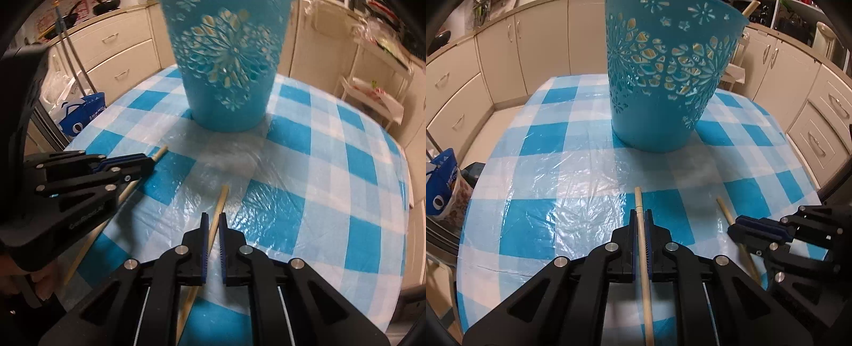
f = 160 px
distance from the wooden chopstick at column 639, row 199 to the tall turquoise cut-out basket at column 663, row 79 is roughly 9.8 centimeters
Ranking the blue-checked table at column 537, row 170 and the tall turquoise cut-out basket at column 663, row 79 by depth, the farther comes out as the blue-checked table.
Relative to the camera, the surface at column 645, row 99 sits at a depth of 12.7 centimeters.
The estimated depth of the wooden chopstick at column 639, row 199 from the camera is 13.7 centimeters.
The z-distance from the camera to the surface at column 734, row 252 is 12.0 centimeters.
